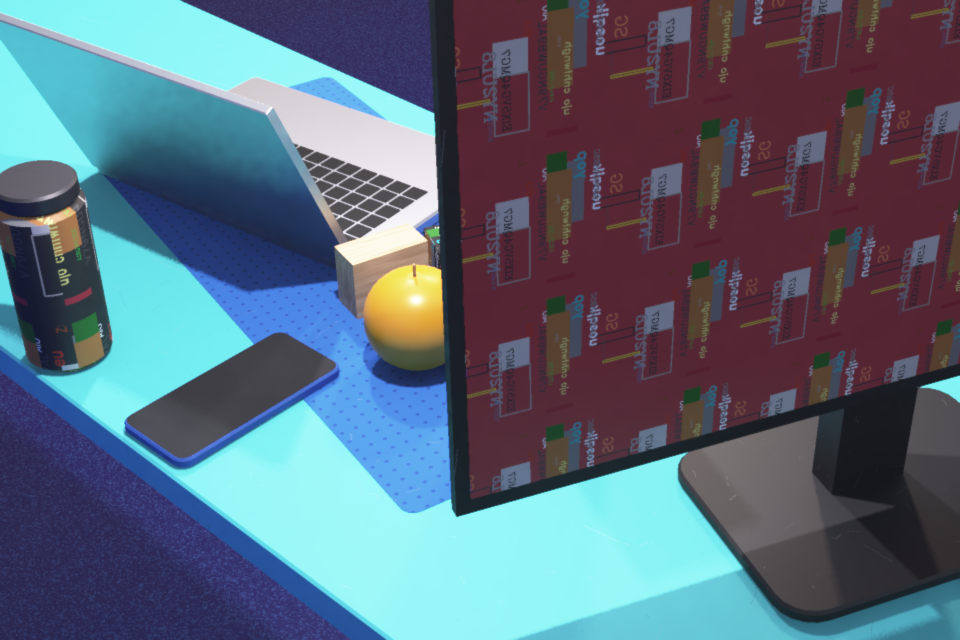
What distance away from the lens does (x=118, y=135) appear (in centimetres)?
130.9

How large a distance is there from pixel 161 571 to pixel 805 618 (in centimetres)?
141.2

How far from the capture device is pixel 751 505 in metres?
1.010

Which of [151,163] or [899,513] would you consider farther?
[151,163]

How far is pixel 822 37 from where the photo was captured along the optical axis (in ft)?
2.622

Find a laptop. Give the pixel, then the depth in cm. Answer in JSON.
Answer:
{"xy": [234, 145], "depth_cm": 118.1}

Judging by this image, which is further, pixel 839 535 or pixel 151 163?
pixel 151 163

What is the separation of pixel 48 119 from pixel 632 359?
33.22 inches

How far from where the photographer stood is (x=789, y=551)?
97.4 cm

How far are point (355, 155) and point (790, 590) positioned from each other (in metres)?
0.637

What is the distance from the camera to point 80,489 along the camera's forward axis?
91.53 inches

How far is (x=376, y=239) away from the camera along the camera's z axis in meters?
1.213

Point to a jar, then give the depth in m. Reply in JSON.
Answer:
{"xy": [53, 266], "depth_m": 1.106}

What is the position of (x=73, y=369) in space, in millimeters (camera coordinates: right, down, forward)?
(-305, 37, 1159)

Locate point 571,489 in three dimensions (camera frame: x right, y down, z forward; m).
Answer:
(0.062, 0.114, 1.042)

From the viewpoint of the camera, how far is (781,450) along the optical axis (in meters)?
1.055

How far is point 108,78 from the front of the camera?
121.6cm

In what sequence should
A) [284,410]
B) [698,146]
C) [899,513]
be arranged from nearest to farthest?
[698,146], [899,513], [284,410]

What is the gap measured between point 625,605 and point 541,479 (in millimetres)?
115
